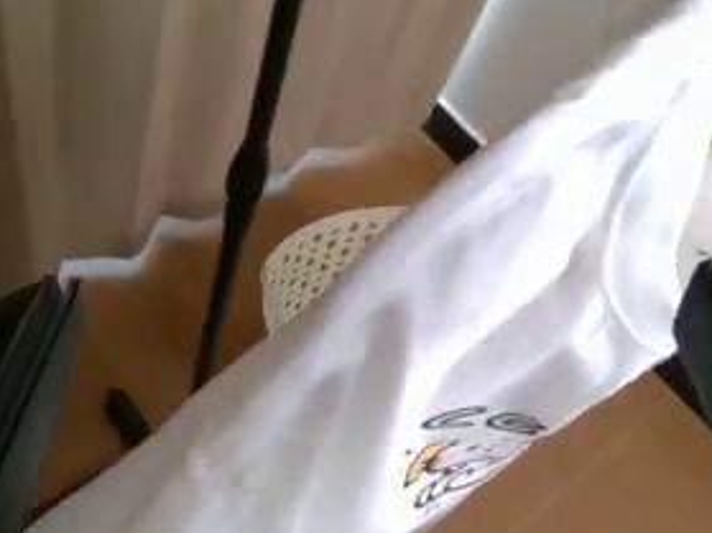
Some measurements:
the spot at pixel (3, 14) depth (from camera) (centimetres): 87.1
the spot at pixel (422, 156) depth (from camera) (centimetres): 172.4
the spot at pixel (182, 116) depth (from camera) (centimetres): 119.4
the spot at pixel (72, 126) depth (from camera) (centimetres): 107.1
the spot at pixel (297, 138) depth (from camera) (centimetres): 147.5
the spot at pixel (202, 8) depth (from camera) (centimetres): 104.7
